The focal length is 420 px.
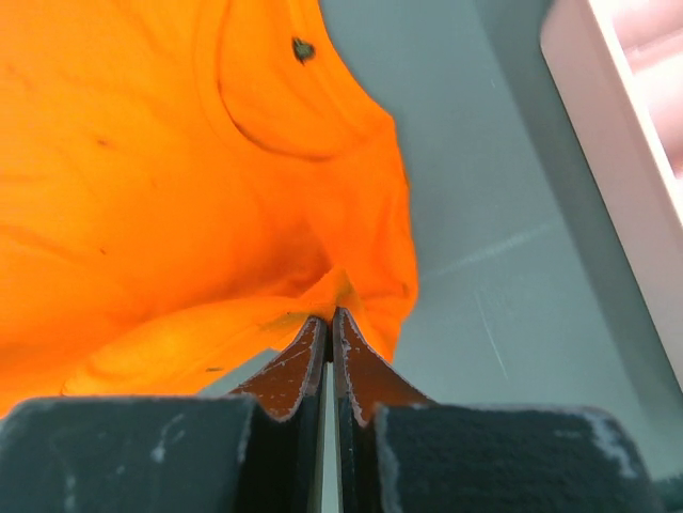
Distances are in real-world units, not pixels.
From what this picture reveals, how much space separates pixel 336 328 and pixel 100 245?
0.257 metres

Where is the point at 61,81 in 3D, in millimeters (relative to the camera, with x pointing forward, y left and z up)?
(300, 203, 129)

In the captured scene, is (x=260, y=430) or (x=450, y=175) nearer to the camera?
(x=260, y=430)

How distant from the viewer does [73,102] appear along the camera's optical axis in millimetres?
300

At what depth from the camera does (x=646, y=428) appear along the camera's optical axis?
0.268 metres

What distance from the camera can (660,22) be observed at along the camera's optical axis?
24.6cm

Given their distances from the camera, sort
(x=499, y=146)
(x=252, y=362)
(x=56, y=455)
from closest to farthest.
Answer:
(x=56, y=455) < (x=499, y=146) < (x=252, y=362)

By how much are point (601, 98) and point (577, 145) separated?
0.055 meters

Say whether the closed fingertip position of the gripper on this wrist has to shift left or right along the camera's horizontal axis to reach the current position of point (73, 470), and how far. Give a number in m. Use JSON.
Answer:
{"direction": "left", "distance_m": 0.016}

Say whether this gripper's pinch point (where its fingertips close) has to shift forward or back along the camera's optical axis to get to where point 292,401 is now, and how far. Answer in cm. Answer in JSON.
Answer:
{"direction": "back", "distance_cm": 7.7}

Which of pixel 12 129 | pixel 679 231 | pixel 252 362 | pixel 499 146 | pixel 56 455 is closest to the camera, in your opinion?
pixel 56 455

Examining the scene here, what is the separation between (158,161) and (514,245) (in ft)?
0.823

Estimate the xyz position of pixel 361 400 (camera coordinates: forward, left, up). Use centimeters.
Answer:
(7.3, -0.3, -2.5)

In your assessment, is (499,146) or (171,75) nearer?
(499,146)

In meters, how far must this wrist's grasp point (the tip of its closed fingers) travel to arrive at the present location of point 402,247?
0.135

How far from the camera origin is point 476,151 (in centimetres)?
26.9

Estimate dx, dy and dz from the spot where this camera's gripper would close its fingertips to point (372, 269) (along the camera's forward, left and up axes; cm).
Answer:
(13.0, -2.5, 1.4)

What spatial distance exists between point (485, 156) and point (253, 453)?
0.880 feet

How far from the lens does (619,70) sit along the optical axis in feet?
0.600

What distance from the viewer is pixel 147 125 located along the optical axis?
294mm

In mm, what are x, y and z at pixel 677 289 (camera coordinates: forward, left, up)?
(214, -174, -15)

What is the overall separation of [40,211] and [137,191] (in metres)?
0.080

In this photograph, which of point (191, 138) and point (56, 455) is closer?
point (56, 455)

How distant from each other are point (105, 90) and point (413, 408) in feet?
1.121

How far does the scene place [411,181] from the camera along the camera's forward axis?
0.275 m

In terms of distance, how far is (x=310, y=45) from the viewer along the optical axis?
10.71 inches

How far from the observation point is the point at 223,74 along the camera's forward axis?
11.17 inches
